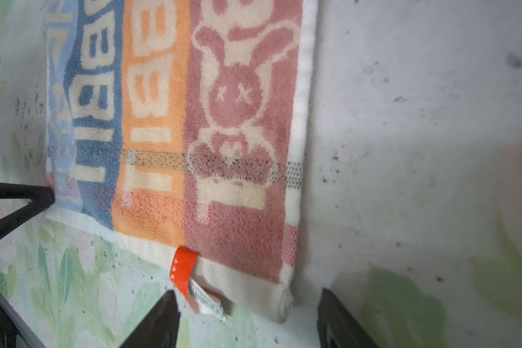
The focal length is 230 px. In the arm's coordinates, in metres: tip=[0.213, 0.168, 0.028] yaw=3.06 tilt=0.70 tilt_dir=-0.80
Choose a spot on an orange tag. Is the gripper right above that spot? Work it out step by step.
Orange tag: pixel (182, 269)
Spot straight below the gripper: (264, 283)
Gap right in the picture ≈ -0.047 m
Gap up in the picture ≈ -0.001 m
Picture right, in the arm's axes = (cos(yaw), sin(yaw)) = (cos(3.06), sin(3.06)) = (-0.997, 0.082)
Picture up, in the arm's axes = (-sin(yaw), cos(yaw)) = (-0.082, -0.997)
Move = gap right * picture right + gap up * picture up = -0.047 * (-0.997, 0.082) + (-0.001) * (-0.082, -0.997) = (0.047, -0.003) m
Goal = tip + move = (0.213, 0.168) + (0.047, -0.003) = (0.260, 0.165) m
Distance to move = sqrt(0.047^2 + (-0.003)^2) = 0.047 m
Lined up (within 0.02 m)? 0.047 >= 0.02, so no
